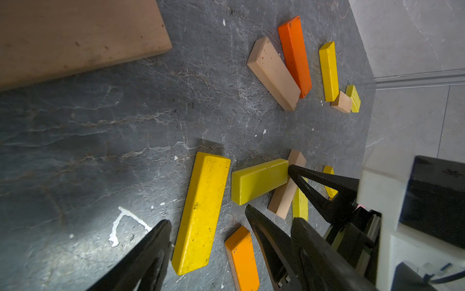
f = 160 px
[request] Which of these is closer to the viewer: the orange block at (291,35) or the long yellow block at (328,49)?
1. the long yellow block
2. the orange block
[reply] 2. the orange block
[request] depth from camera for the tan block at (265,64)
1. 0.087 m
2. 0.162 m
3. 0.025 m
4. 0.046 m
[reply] 2. 0.162 m
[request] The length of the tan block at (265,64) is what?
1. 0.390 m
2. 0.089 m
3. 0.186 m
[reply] 2. 0.089 m
